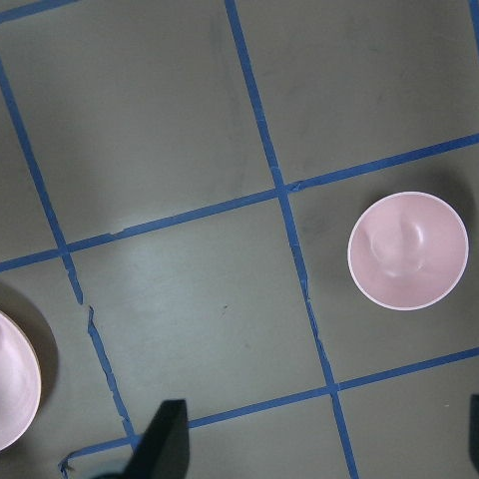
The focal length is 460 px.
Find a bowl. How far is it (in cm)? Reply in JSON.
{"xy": [407, 249], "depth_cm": 50.9}
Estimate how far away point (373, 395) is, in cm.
54.8
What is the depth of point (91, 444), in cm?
55.0
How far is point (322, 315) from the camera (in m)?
0.528
